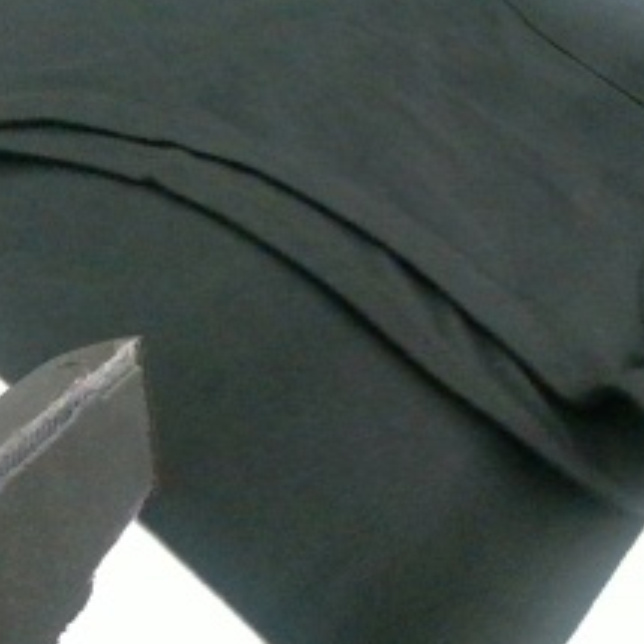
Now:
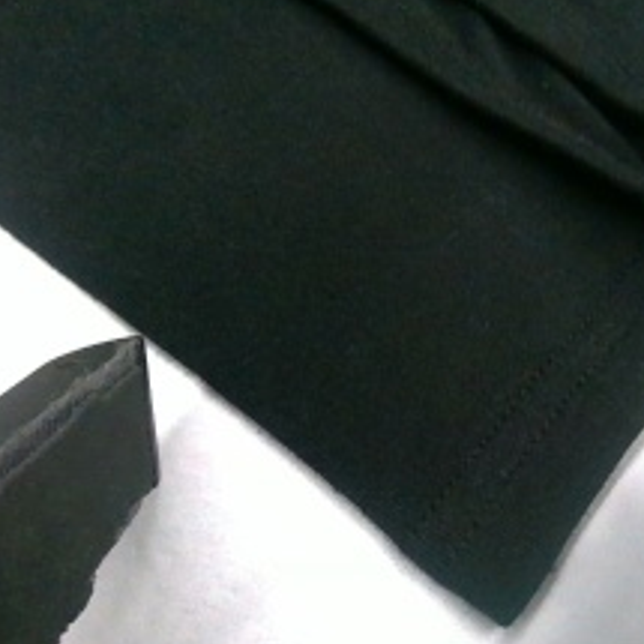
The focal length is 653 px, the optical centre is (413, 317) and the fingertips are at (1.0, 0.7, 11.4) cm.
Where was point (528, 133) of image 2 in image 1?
[480, 410]
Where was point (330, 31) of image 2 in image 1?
[331, 307]
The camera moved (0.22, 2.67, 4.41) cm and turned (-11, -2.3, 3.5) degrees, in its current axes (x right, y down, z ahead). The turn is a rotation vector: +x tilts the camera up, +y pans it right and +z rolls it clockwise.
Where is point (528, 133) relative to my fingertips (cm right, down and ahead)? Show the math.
In image 1: (480, 410)
Lens distortion: small
Corrected for the turn = (480, 410) rotated by (11, 2.3, -3.5) degrees = (508, 279)
Disparity in y = 279 - 133 = 146 px
Pixels from centre = 279 - 317 = -38 px
Depth = (focal length · move down - pixels from centre · move ahead) / disparity = (653 · 2.67 - (-38) · 4.41) / 146 = (1743.51 - (-167.58)) / 146 = 1911.09 / 146 = 13.1 cm
Right of the camera = (x - centre x) · depth / focal length = (528 - 413) · 13.1 / 653 = 2.3 cm
Down from the camera = (y - centre y) · depth / focal length = (133 - 317) · 13.1 / 653 = -3.7 cm
Offset = (right, down, depth) - fingertips = (2.3, -3.7, 13.1) - (1.0, 0.7, 11.4) = (1.3, -4.4, 1.7) cm
If I closed now, would that point be between the fingertips? no
